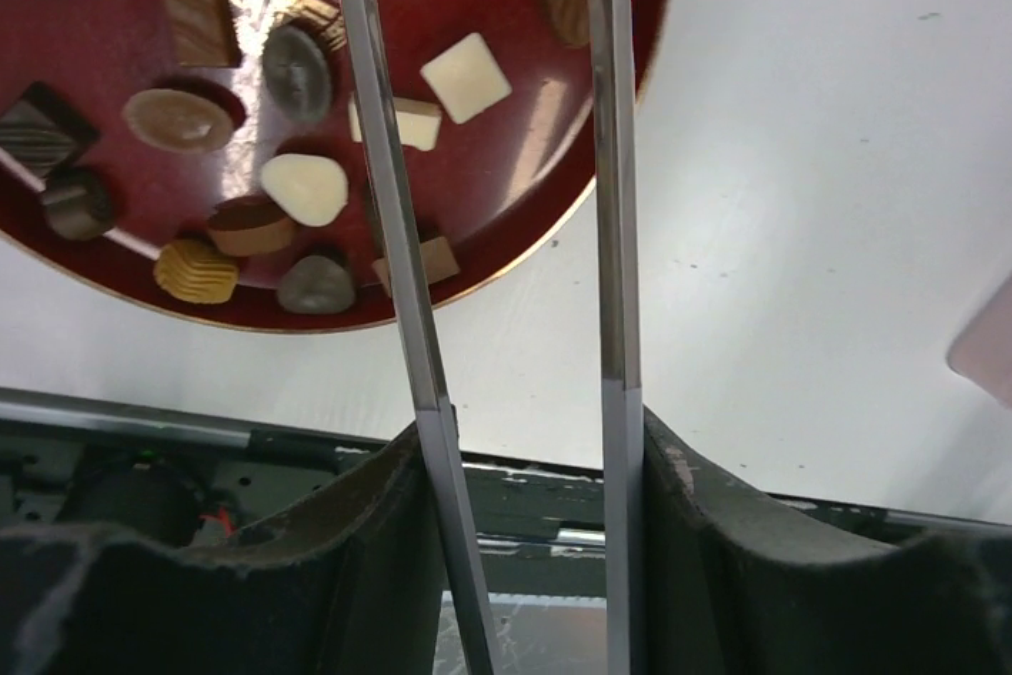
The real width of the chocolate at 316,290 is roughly 3.3 cm.
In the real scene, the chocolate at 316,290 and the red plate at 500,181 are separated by 9.9 cm, point to point.
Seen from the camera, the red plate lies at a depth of 29.4 cm.
